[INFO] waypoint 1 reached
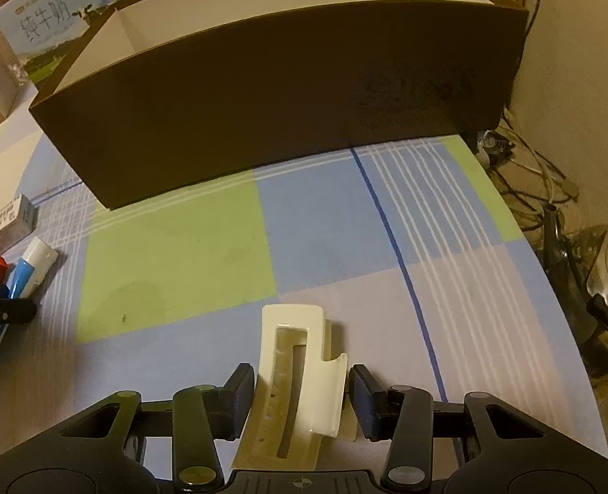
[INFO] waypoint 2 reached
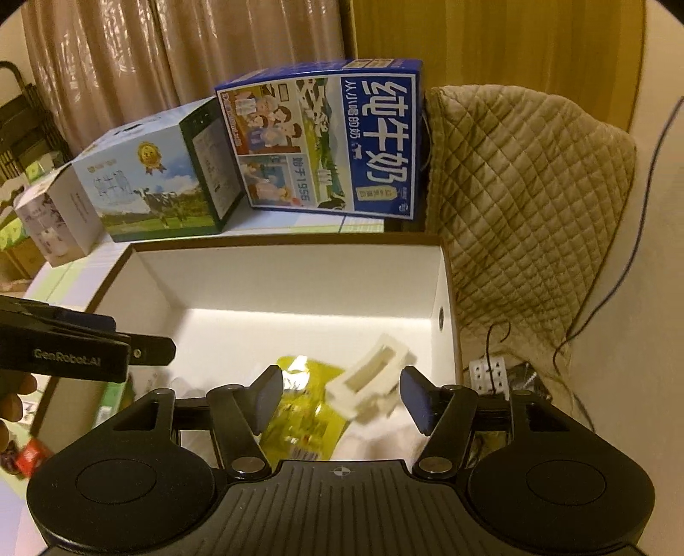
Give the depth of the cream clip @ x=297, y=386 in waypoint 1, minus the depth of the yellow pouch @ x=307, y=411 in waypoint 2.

-12.9 cm

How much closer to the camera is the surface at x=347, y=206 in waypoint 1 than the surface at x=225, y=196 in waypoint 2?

26.0 cm

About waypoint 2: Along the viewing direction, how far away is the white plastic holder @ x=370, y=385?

27.5 cm

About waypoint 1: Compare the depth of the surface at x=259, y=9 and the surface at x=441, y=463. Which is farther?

the surface at x=259, y=9

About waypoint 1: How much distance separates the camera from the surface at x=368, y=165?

25.6 cm

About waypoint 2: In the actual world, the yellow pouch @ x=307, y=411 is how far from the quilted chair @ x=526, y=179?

45.3 cm

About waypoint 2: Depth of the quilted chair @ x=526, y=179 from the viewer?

41.8 cm

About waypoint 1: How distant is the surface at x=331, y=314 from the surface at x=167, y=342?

10.0 cm

